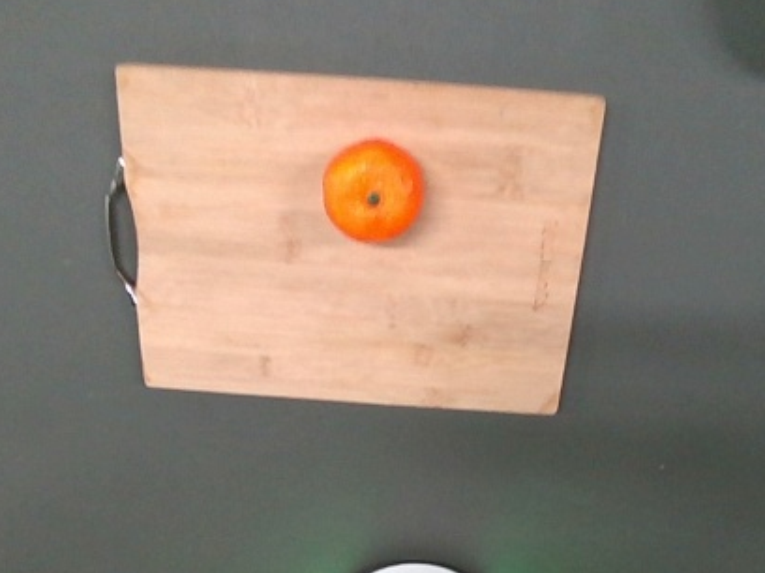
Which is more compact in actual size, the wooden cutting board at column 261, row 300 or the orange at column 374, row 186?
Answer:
the orange
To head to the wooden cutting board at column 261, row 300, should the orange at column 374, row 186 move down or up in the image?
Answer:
down
